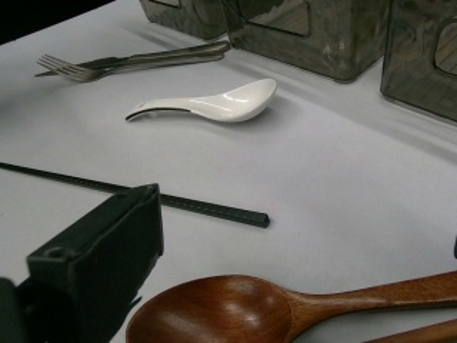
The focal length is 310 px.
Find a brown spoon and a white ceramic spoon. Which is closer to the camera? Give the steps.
Brown spoon: at (223, 309), depth ~ 13.0 cm
White ceramic spoon: at (233, 106), depth ~ 22.5 cm
Comparison: 13.0 < 22.5
Closer to the camera: brown spoon
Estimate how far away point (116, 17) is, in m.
0.46
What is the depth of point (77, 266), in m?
0.06
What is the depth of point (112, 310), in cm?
6.5
